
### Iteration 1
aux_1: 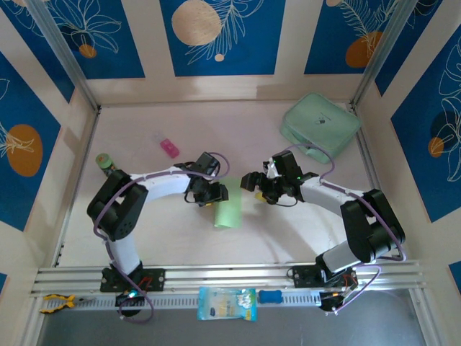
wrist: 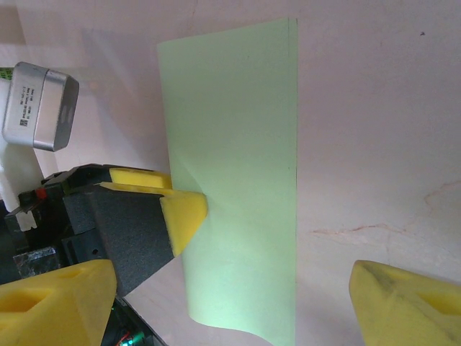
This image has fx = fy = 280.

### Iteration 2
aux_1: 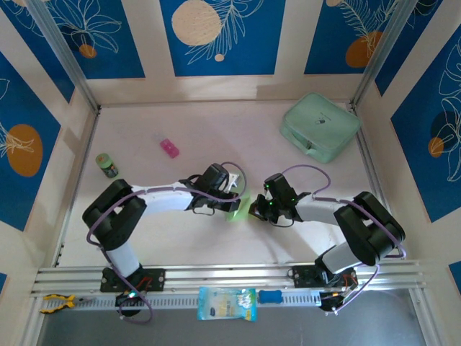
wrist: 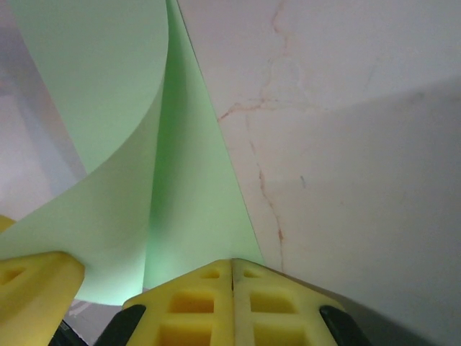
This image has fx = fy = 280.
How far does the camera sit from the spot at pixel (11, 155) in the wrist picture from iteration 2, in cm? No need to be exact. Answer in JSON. {"answer_cm": 25}
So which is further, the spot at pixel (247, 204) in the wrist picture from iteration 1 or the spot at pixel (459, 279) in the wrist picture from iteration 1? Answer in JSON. {"answer": "spot at pixel (247, 204) in the wrist picture from iteration 1"}

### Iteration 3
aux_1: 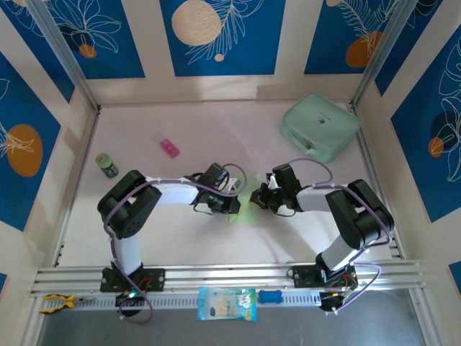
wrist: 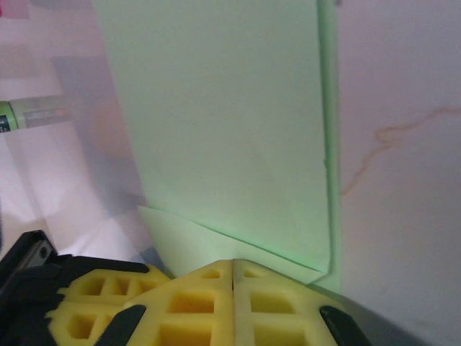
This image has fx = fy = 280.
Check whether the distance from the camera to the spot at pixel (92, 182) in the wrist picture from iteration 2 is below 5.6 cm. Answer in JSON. {"answer": false}
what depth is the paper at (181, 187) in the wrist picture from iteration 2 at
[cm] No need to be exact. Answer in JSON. {"answer_cm": 10}
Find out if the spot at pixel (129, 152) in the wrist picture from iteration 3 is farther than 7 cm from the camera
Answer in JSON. {"answer": true}
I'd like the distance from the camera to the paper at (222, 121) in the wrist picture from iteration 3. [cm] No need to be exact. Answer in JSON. {"answer_cm": 9}
